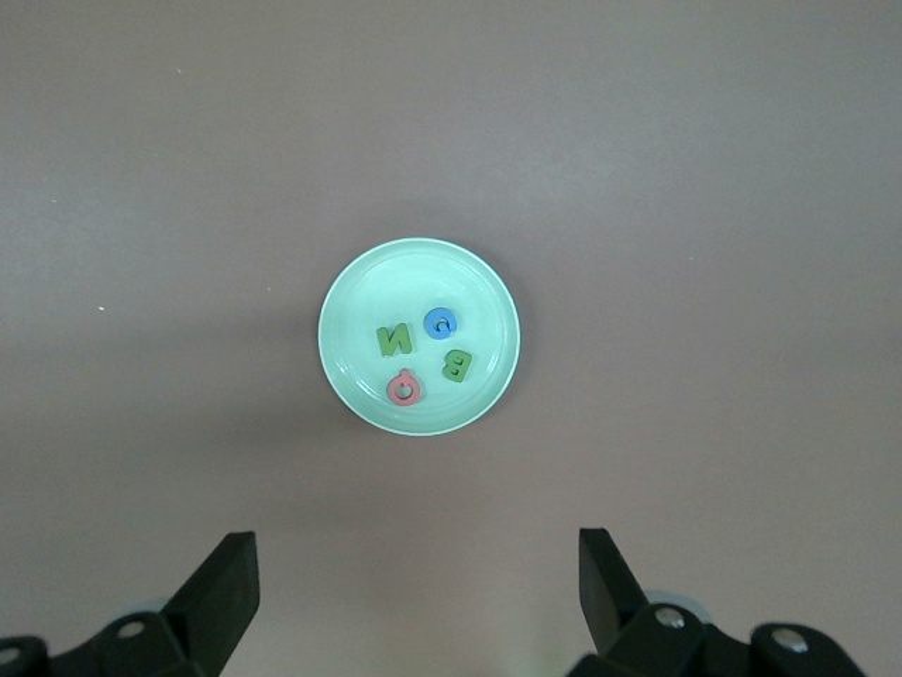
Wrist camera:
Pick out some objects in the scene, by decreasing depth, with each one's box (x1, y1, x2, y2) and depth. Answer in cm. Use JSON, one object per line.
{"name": "green letter", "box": [443, 350, 472, 382], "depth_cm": 55.6}
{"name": "mint green plate", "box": [319, 238, 520, 436], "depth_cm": 55.4}
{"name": "green letter", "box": [376, 323, 413, 357], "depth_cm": 54.9}
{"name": "blue letter", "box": [424, 307, 458, 340], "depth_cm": 54.8}

